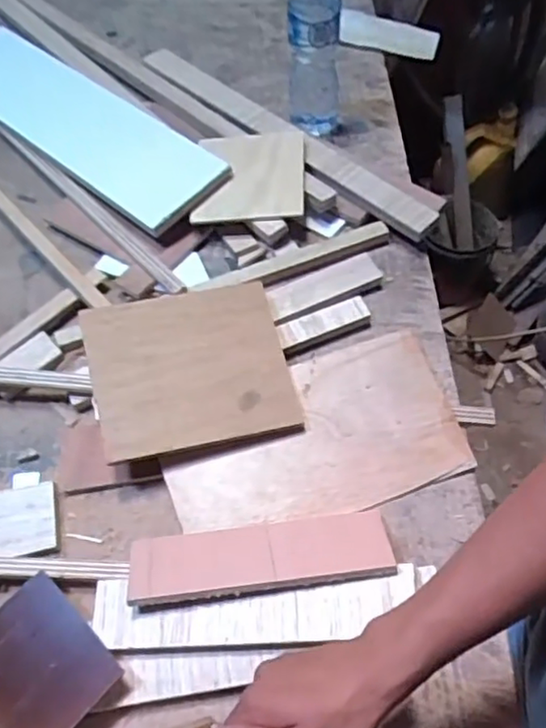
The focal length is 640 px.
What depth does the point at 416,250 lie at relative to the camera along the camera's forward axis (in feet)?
2.653

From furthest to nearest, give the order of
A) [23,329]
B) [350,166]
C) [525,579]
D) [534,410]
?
[534,410], [350,166], [23,329], [525,579]

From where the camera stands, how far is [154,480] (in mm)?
650

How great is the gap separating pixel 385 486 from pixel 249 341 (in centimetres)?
21.2

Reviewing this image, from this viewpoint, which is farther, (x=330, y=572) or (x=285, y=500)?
(x=285, y=500)

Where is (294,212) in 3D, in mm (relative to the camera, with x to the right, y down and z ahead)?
(27, -180, 787)

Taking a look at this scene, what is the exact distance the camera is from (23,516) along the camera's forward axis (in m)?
0.628

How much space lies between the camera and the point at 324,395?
2.209 feet

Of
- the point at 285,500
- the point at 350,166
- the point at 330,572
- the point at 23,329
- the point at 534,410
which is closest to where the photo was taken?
the point at 330,572

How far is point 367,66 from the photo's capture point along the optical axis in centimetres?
104.2

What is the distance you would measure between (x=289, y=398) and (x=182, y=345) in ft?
0.421

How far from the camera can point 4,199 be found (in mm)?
892

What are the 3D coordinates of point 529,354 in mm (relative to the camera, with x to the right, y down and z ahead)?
(655, -21, 1620)

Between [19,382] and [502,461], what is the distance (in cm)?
114.9

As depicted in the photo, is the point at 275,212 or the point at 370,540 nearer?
the point at 370,540

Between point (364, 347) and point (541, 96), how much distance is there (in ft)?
5.261

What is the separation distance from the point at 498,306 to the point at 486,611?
1377 millimetres

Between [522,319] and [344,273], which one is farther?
[522,319]

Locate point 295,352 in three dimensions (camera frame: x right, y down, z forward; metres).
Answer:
(0.026, -0.012, 0.727)

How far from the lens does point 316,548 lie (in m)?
0.569

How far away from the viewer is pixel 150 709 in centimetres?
53.0

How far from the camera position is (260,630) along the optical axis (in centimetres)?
53.6

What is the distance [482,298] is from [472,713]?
4.350ft
